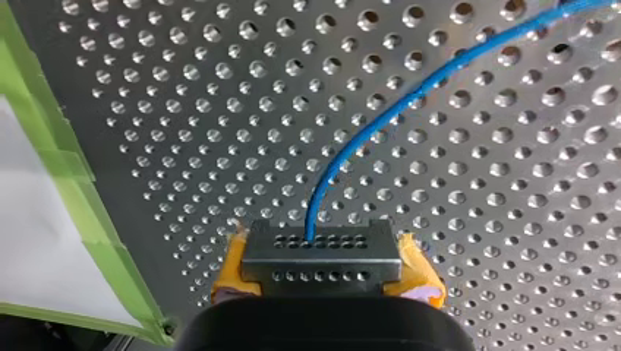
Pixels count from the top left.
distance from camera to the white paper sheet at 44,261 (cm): 42.3
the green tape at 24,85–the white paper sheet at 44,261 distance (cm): 20.7
